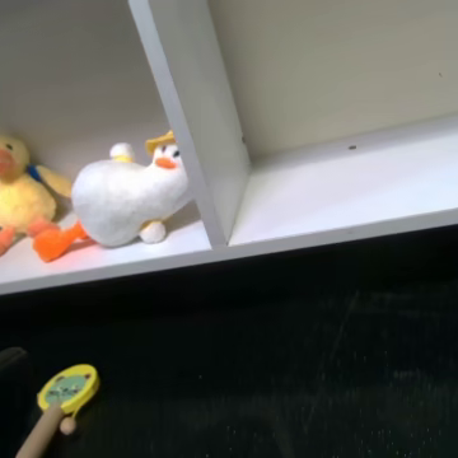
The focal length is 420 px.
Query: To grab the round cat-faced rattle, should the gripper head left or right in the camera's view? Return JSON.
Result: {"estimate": "left"}
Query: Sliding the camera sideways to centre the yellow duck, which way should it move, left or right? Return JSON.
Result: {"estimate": "left"}
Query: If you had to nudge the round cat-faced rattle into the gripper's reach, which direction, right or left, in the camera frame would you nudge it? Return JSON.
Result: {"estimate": "right"}
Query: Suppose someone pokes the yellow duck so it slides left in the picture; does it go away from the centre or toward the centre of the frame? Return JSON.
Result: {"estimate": "away from the centre"}
